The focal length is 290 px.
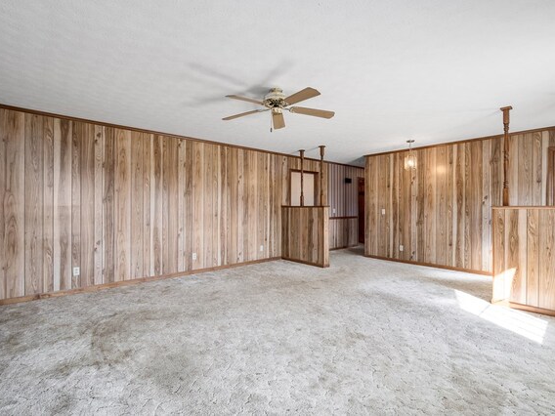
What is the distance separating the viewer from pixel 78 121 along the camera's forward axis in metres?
3.98

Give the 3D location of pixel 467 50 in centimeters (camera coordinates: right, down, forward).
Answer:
(149, -124, 227)

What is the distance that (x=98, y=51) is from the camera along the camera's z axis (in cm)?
224

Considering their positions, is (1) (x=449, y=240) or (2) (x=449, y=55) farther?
(1) (x=449, y=240)

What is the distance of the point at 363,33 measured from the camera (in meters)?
2.04

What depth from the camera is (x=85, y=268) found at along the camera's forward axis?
13.2ft

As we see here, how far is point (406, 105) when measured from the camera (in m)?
3.51

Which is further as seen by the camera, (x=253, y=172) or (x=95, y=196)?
(x=253, y=172)

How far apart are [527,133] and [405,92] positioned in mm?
3107

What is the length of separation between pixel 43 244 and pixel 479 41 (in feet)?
16.7

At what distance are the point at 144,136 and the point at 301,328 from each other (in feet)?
12.3

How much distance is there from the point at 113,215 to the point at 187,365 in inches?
117

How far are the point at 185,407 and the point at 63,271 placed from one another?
3.17m

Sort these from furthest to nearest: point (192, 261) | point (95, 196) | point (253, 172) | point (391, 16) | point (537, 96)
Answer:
point (253, 172) > point (192, 261) > point (95, 196) > point (537, 96) > point (391, 16)

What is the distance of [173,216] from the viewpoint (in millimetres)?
4921

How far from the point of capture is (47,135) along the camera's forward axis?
375 cm

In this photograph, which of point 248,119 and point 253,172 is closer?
point 248,119

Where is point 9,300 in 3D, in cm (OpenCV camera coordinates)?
(-325, 112, 346)

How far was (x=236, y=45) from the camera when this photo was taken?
216 centimetres

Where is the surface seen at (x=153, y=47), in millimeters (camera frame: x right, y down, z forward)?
(-945, -1229, 2190)

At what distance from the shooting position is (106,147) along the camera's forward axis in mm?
4224

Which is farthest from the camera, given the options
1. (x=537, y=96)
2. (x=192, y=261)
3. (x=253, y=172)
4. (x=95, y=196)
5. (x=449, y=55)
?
(x=253, y=172)

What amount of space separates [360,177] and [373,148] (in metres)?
2.97
